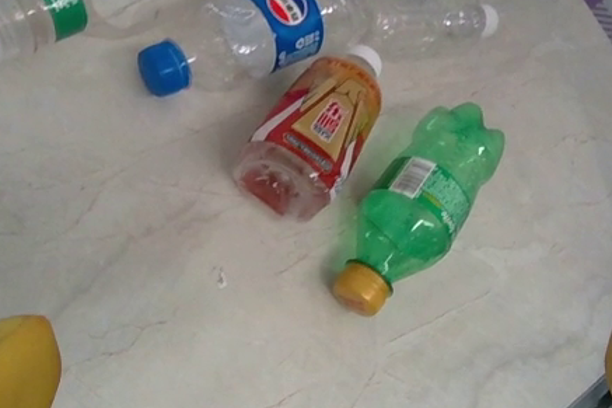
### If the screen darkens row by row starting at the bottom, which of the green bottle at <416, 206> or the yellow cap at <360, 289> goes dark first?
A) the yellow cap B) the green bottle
A

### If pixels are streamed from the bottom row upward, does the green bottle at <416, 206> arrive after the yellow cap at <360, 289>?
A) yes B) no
A

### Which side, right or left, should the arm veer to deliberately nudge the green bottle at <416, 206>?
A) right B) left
A

